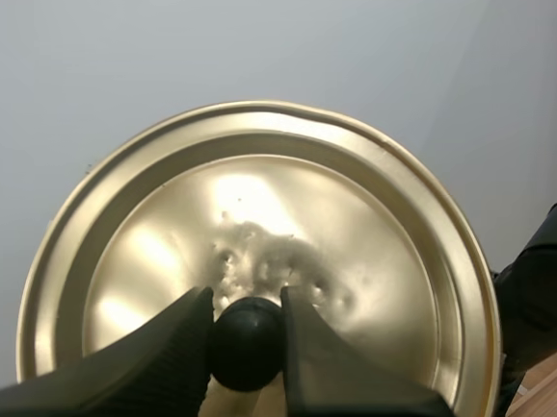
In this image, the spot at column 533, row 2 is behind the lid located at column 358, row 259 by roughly 40 centimetres.
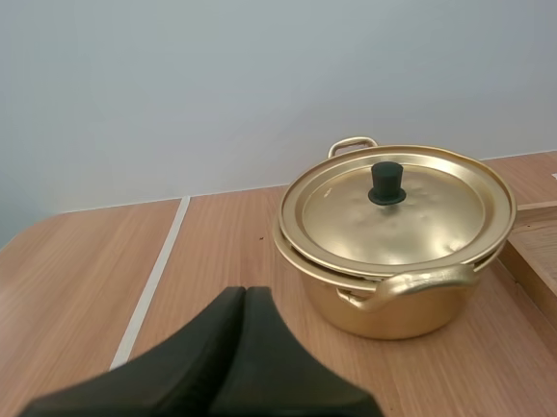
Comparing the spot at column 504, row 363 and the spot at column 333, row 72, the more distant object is the spot at column 333, row 72.
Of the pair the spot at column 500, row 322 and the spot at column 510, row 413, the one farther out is the spot at column 500, row 322.
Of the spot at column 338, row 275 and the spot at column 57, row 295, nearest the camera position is the spot at column 338, row 275.
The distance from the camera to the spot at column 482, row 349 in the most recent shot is 25 centimetres.
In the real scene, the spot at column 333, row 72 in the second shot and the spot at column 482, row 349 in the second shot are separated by 32 centimetres, point to point.
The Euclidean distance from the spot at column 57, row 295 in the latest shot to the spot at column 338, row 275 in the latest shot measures 29 centimetres.
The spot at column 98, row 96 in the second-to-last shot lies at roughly 40 centimetres from the camera.
